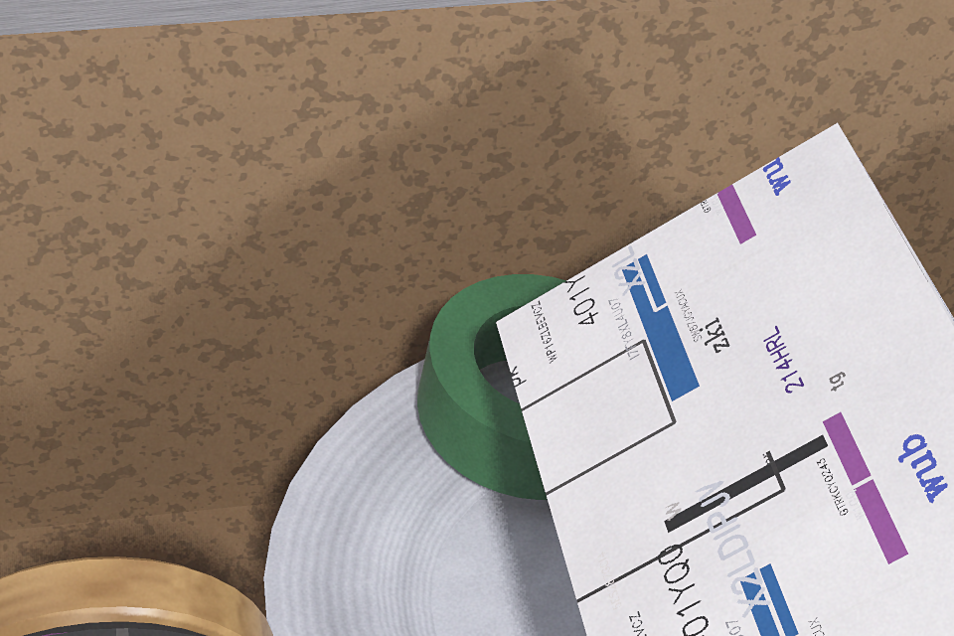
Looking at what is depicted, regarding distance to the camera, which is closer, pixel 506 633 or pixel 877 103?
pixel 506 633

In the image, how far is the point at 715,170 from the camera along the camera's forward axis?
0.492 meters

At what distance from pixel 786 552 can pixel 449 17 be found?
0.182 m

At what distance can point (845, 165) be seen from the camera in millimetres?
357

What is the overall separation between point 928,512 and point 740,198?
8.8 cm

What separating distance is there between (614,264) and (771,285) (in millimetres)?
38

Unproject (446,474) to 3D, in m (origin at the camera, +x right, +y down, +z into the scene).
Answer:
(-0.007, 0.036, 0.440)

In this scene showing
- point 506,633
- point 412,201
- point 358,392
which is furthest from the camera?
point 358,392

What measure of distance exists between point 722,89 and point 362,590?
156 millimetres

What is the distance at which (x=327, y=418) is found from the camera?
0.533m

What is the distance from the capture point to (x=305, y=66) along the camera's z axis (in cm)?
44.5

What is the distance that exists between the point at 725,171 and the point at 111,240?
15.6cm

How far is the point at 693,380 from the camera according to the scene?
1.127 feet

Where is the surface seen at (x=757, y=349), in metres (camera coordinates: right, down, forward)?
(0.050, 0.006, 0.340)

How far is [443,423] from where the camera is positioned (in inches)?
16.79

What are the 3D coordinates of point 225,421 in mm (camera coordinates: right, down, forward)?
(-69, 28, 526)

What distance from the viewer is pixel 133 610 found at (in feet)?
1.164

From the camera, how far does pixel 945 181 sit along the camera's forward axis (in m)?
0.509

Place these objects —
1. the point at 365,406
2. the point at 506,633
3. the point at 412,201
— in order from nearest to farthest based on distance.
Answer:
the point at 506,633
the point at 365,406
the point at 412,201

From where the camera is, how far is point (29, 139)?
44.5 cm

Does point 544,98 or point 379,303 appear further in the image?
point 379,303

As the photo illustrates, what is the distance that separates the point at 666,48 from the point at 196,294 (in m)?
0.134

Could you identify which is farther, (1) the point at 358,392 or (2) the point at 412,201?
(1) the point at 358,392
